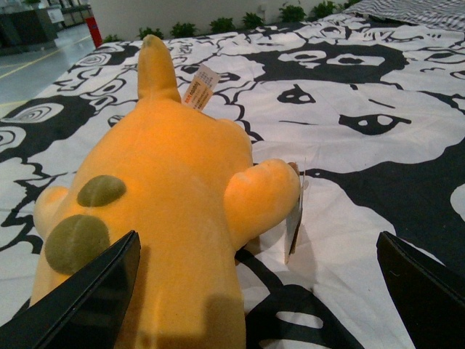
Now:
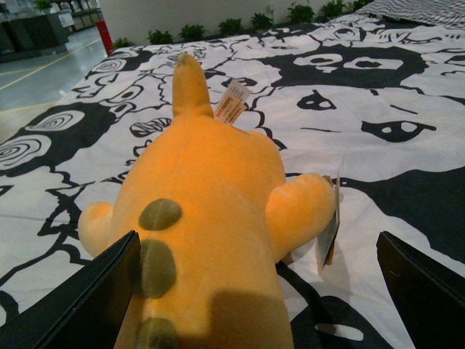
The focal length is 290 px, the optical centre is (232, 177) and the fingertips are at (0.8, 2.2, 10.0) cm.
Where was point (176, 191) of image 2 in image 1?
[124, 169]
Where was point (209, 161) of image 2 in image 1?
[165, 143]
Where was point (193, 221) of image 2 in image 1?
[137, 199]
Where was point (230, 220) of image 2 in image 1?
[179, 201]
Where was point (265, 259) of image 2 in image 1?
[218, 242]
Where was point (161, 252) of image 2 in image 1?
[92, 228]
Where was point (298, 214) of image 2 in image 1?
[259, 199]
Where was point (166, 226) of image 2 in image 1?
[104, 202]
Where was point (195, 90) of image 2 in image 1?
[161, 73]
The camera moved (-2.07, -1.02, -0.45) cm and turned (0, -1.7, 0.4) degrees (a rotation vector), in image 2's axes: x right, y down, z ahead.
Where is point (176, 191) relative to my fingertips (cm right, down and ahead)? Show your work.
Same point in image 1: (124, 169)
Lens distortion: small
Without the rotation = (124, 169) rotated by (0, 1.7, -0.4) degrees = (134, 170)
Parallax in x = 134 − 176 = -42 px
Pixels from centre = 134 − 232 = -98 px
Depth = (focal length × move right − pixels from centre × move ahead) / parallax = (290 × (-2.07) − (-98) × (-0.45)) / (-42) = (-600.3 − 44.1) / (-42) = -644.4 / (-42) = 15.3 cm
Right of the camera = (x − centre x) × depth / focal length = (176 − 232) × 15.3 / 290 = -3.0 cm
Down from the camera = (y − centre y) × depth / focal length = (191 − 177) × 15.3 / 290 = 0.7 cm
Offset = (right, down, depth) − fingertips = (-3.0, 0.7, 15.3) − (0.8, 2.2, 10.0) = (-3.8, -1.5, 5.3) cm
If I closed now, would that point be between the fingertips? no
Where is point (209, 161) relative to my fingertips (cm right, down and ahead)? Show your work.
Same point in image 1: (165, 143)
Lens distortion: small
Without the rotation = (165, 143) rotated by (0, 1.7, -0.4) degrees = (174, 144)
Parallax in x = 174 − 209 = -35 px
Pixels from centre = 174 − 232 = -58 px
Depth = (focal length × move right − pixels from centre × move ahead) / parallax = (290 × (-2.07) − (-58) × (-0.45)) / (-35) = (-600.3 − 26.1) / (-35) = -626.4 / (-35) = 17.9 cm
Right of the camera = (x − centre x) × depth / focal length = (209 − 232) × 17.9 / 290 = -1.4 cm
Down from the camera = (y − centre y) × depth / focal length = (161 − 177) × 17.9 / 290 = -1.0 cm
Offset = (right, down, depth) − fingertips = (-1.4, -1.0, 17.9) − (0.8, 2.2, 10.0) = (-2.2, -3.2, 7.9) cm
If I closed now, would that point be between the fingertips? no
